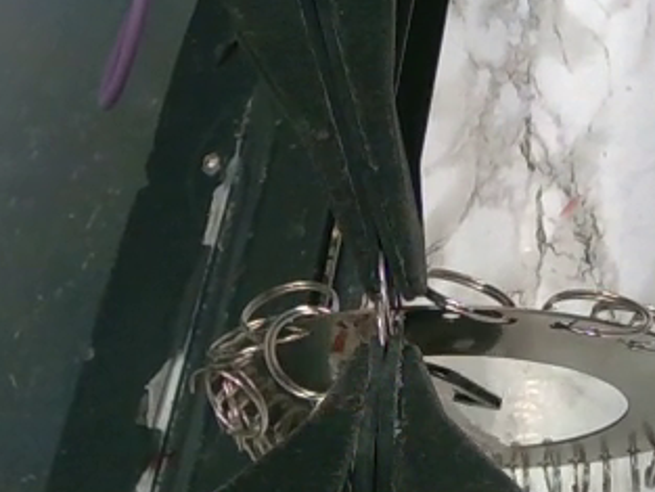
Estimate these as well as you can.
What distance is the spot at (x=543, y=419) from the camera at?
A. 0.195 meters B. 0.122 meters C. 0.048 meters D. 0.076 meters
A.
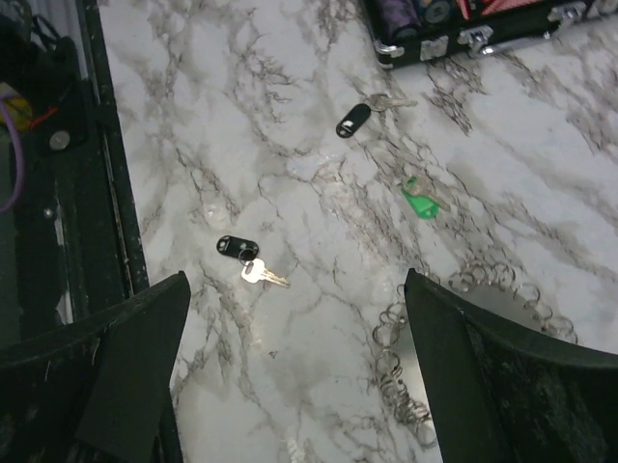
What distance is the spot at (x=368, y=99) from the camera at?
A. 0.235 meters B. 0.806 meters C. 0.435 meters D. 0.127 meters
C.
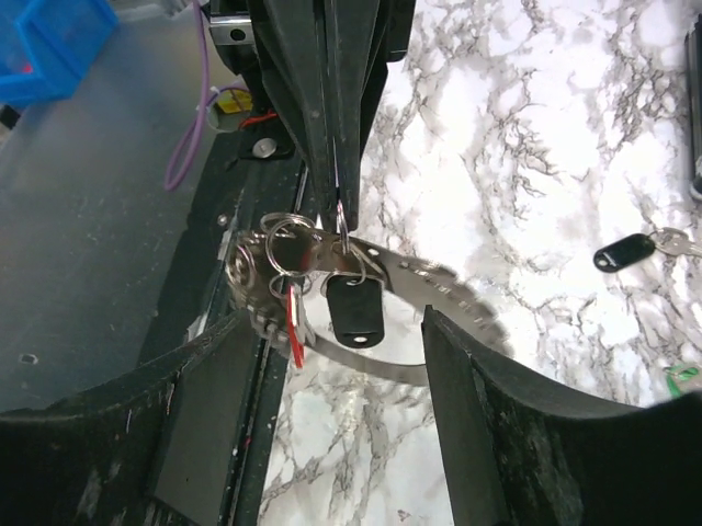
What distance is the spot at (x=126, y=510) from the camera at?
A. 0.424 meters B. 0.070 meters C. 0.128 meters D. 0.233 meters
B.
